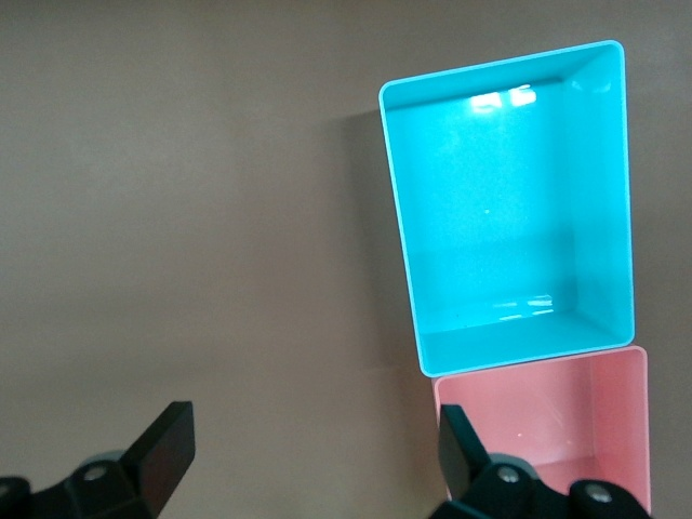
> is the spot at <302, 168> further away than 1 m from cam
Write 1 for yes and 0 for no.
0
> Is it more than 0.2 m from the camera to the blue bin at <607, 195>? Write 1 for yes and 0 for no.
1
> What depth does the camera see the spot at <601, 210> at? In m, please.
0.475 m
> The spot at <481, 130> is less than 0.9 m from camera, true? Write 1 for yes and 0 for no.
1
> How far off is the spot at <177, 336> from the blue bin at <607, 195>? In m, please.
0.561 m
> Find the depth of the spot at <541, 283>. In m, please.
0.555 m
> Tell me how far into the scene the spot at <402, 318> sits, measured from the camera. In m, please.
0.564 m
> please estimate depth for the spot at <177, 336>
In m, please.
0.571 m
